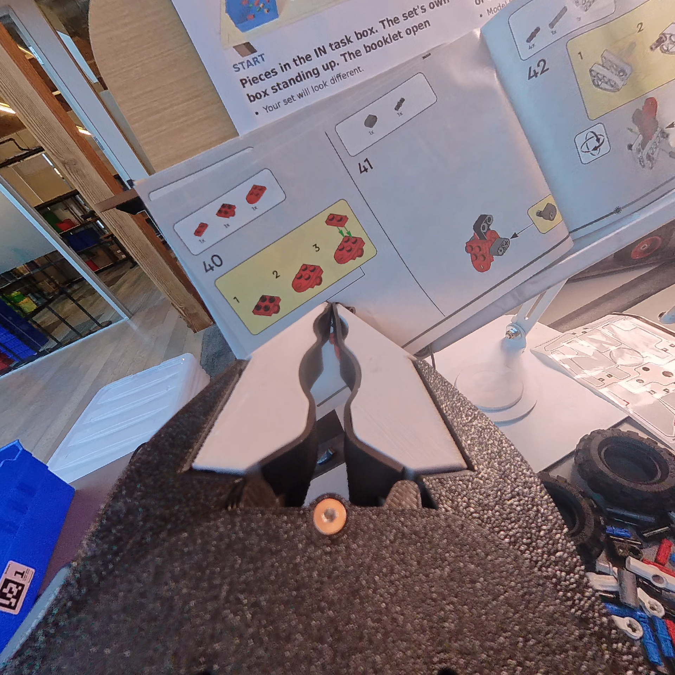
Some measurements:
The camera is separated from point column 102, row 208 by 1.158 meters.
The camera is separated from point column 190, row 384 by 1.045 meters.
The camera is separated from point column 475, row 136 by 0.145 meters.
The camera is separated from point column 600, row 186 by 0.156 meters.
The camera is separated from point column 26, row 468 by 0.341 meters.
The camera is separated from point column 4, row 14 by 2.109 meters.
